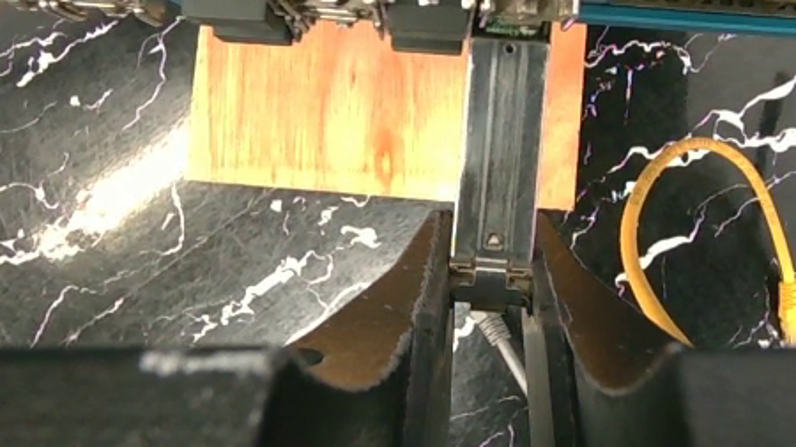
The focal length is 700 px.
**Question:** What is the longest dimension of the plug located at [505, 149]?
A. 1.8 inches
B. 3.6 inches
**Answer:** A. 1.8 inches

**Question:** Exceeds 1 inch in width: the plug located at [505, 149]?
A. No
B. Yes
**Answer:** A. No

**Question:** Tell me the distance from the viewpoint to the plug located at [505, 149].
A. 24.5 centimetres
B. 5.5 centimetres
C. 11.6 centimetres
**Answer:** C. 11.6 centimetres

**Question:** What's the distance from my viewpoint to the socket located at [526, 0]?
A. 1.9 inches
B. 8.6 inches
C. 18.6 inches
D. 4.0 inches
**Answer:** D. 4.0 inches

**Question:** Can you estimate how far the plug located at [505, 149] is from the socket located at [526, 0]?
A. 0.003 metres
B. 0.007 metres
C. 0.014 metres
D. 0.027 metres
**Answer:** D. 0.027 metres

